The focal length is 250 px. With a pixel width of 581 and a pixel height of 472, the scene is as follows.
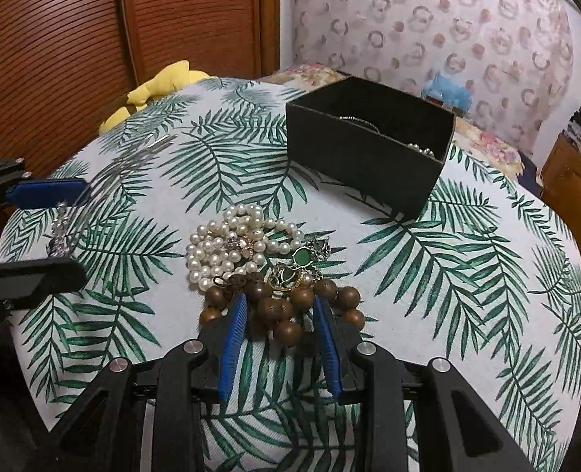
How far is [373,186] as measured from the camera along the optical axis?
187 mm

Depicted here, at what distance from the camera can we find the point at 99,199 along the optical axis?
7.81 inches

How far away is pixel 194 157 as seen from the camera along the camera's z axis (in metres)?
0.232

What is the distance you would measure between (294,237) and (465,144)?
1.119 metres

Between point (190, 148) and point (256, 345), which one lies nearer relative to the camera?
point (256, 345)

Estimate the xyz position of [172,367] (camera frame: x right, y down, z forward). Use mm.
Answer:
(-36, 41, 64)

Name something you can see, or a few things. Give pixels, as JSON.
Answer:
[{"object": "pearl strand", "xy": [228, 240]}, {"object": "wooden bead bracelet", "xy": [281, 310]}]

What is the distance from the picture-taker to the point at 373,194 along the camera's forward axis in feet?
0.634

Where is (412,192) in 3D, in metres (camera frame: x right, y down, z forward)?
(0.089, -0.031, 0.167)

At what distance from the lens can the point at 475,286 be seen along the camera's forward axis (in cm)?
14.6

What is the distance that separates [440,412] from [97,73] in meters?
1.077

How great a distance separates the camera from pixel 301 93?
13.26 inches

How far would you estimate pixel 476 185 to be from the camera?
216mm

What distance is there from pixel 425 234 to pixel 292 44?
2.414 metres

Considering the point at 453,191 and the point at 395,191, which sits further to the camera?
the point at 453,191

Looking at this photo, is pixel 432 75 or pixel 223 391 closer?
pixel 223 391

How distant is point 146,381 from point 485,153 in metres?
1.283

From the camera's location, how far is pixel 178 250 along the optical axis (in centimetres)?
16.5
